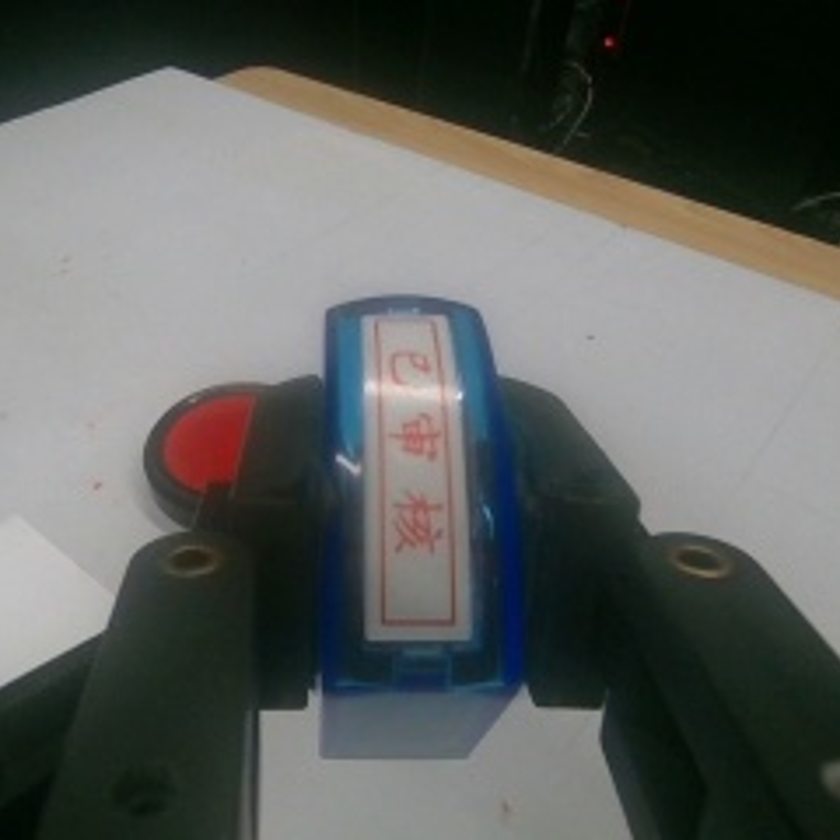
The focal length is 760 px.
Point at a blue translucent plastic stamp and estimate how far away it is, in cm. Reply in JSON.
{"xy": [425, 575], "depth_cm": 8.4}
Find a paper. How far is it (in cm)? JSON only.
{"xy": [8, 603], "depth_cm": 24.2}
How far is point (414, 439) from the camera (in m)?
0.09
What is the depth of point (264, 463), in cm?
8.4
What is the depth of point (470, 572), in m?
0.08
